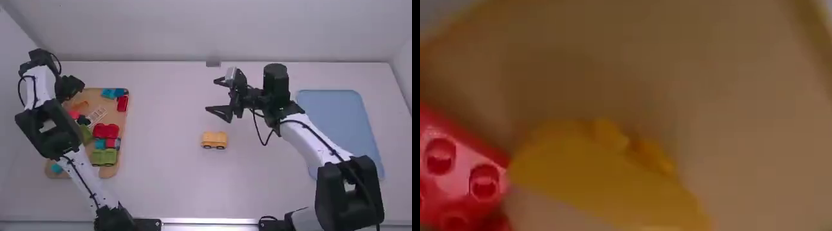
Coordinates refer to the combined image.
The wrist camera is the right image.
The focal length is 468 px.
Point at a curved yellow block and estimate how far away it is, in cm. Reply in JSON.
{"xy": [608, 181], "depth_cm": 13.5}
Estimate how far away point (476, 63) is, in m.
0.155
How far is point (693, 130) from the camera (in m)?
0.162
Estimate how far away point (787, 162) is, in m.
0.165
